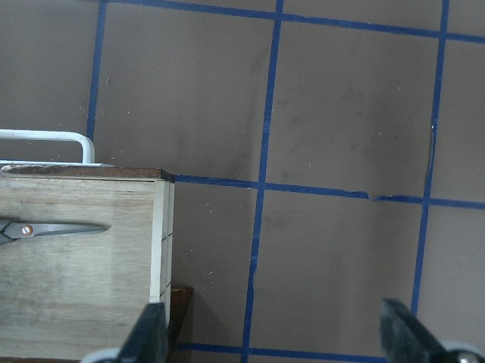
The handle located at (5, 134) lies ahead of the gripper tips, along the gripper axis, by 7.3 inches.
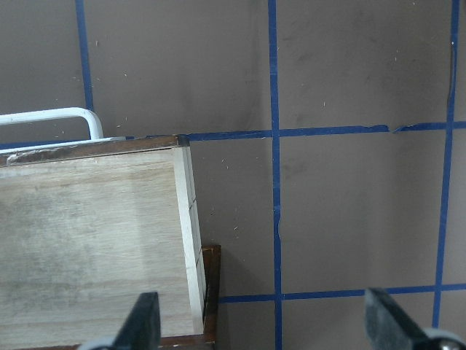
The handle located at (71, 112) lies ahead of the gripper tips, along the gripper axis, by 5.9 inches.
